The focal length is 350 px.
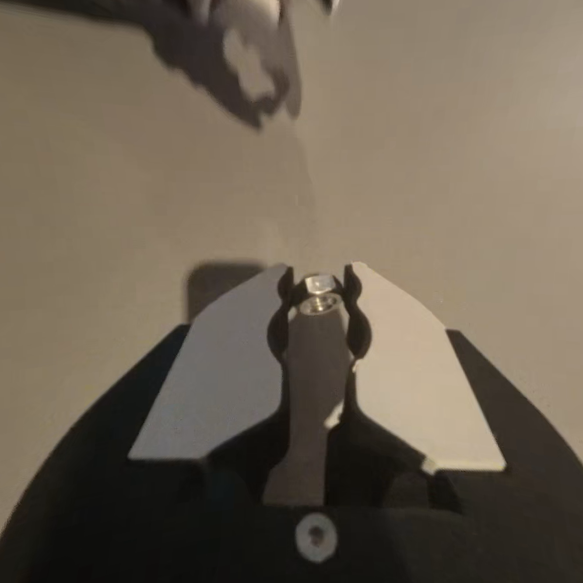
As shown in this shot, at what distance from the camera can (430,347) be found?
8.6 cm

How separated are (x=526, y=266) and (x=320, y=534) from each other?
0.777 ft

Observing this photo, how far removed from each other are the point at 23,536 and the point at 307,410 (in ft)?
0.498

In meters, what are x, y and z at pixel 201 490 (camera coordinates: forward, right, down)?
(0.065, -0.016, 0.036)

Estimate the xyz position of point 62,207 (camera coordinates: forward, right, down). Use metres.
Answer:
(0.216, -0.130, -0.049)

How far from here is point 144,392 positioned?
0.077m

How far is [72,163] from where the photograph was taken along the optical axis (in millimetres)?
223

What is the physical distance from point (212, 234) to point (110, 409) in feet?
0.507

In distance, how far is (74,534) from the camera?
5.5 centimetres

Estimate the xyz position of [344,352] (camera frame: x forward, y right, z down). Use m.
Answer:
(0.204, 0.032, 0.036)

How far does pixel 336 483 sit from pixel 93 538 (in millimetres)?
159

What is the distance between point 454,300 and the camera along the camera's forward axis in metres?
0.215

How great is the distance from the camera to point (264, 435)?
0.227ft

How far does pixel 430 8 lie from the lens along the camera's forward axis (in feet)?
0.892

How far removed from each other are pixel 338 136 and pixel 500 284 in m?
0.146

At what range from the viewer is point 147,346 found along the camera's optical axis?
0.655ft

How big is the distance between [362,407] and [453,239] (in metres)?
0.189

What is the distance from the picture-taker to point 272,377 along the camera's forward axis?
0.079 metres
